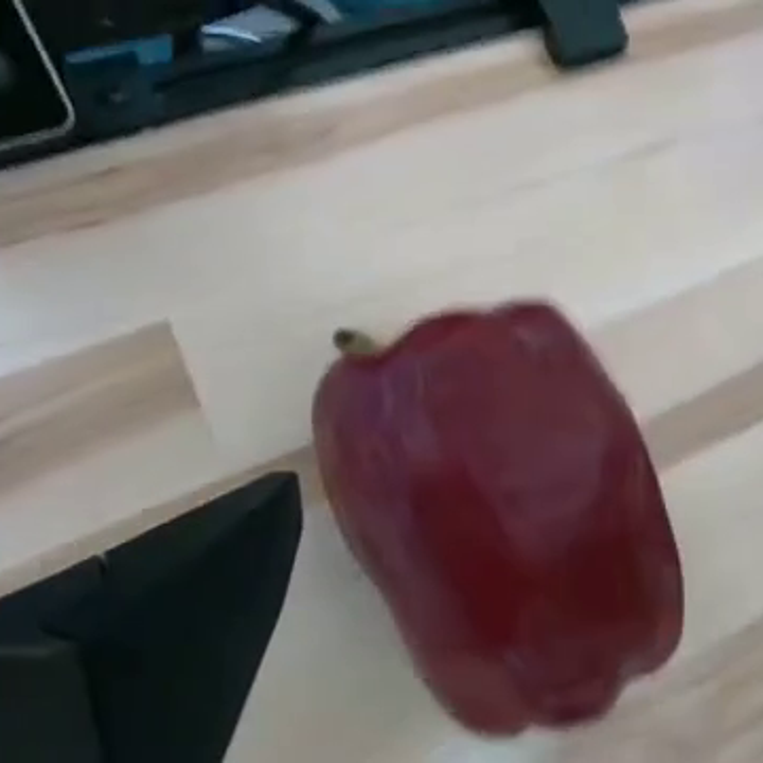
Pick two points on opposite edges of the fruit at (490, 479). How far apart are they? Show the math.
Physical span ≈ 7.9 cm
Opposite edges: (444, 315), (559, 725)
Span in pixels = √((559 - 444)² + (725 - 315)²) = 426 px
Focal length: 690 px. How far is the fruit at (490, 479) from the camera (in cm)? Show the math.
Depth = focal length × physical span / span in pixels = 690 × 7.9 / 426 = 12.8 cm
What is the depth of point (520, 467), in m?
0.122
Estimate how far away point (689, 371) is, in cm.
19.3
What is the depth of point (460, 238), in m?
0.195
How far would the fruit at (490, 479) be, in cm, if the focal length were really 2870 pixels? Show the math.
Depth = focal length × physical span / span in pixels = 2870 × 7.9 / 426 = 53.2 cm
